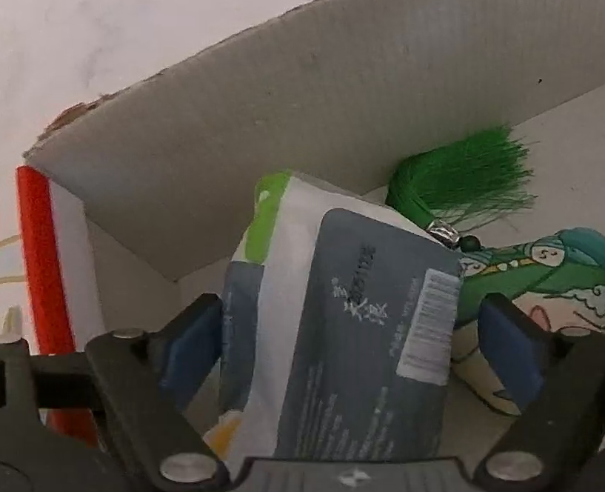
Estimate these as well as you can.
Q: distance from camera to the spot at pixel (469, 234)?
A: 8.5 in
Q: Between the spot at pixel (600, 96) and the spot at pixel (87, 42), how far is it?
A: 11.8 in
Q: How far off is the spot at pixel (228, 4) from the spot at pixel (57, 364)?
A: 10.3 in
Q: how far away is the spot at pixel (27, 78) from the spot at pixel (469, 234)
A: 11.5 in
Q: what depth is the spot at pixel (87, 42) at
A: 12.6 in
